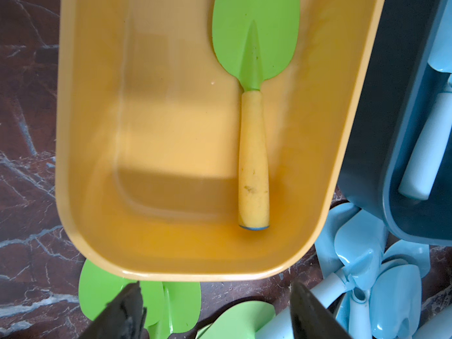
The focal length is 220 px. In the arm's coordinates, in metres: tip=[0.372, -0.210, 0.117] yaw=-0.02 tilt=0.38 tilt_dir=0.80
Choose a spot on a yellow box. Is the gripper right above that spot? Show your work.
Yellow box: at (149, 96)
Spot straight below the gripper: (184, 210)
Error right in the picture ≈ -0.024 m
Error up in the picture ≈ 0.088 m
Picture right, in the arm's axes = (cos(yaw), sin(yaw)) = (cos(-0.02), sin(-0.02)) = (1.000, -0.020)
Picture up, in the arm's axes = (-sin(yaw), cos(yaw)) = (0.020, 1.000)
Move = error right × picture right + error up × picture up = -0.024 × (1.000, -0.020) + 0.088 × (0.020, 1.000) = (-0.022, 0.088) m
New position = tip + move = (0.372, -0.210) + (-0.022, 0.088) = (0.350, -0.122) m
Distance to move = √((-0.022)² + 0.088²) = 0.091 m
Lined up (within 0.02 m)? 0.091 ≥ 0.02, so no
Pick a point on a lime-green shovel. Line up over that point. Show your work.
Lime-green shovel: at (256, 19)
Spot straight below the gripper: (184, 210)
Error right in the picture ≈ 0.057 m
Error up in the picture ≈ 0.141 m
Picture right, in the arm's axes = (cos(yaw), sin(yaw)) = (cos(-0.02), sin(-0.02)) = (1.000, -0.020)
Picture up, in the arm's axes = (-sin(yaw), cos(yaw)) = (0.020, 1.000)
Move = error right × picture right + error up × picture up = 0.057 × (1.000, -0.020) + 0.141 × (0.020, 1.000) = (0.060, 0.140) m
New position = tip + move = (0.372, -0.210) + (0.060, 0.140) = (0.432, -0.070) m
Distance to move = √(0.060² + 0.140²) = 0.152 m
Lined up already (within 0.02 m)? 0.152 ≥ 0.02, so no
